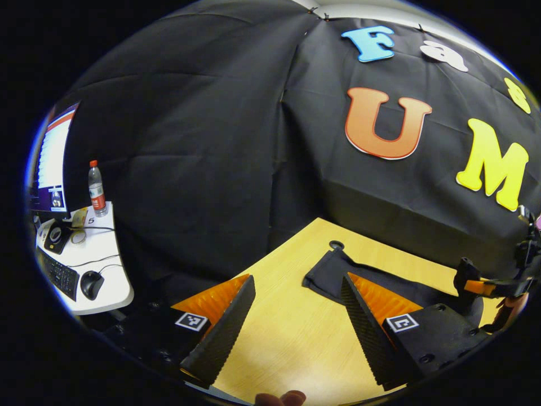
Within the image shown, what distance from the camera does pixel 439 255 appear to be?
0.43 metres

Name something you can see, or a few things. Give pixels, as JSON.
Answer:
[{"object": "monitor", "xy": [51, 158]}, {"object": "white side desk", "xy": [96, 271]}]

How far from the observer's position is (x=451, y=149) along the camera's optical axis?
1.082 feet

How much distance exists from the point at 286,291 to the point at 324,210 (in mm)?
458

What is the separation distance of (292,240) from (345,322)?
1.076 feet

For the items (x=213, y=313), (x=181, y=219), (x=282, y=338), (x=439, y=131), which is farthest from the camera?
(x=181, y=219)

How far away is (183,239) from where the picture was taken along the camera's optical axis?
710 mm

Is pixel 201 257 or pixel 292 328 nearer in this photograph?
pixel 292 328

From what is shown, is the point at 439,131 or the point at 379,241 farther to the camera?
the point at 379,241

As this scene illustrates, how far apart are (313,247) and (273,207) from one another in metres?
0.35

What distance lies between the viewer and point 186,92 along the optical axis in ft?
1.54

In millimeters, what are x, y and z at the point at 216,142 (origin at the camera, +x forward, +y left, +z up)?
(614, 206, 247)

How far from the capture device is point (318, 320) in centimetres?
28.1

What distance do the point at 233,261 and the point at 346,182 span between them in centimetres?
67.6

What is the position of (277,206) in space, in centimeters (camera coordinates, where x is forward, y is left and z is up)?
(81.7, -3.1, -1.6)

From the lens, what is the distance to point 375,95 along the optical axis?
0.45m

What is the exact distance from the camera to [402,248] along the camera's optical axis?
53.3 centimetres

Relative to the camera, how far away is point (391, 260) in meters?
0.48
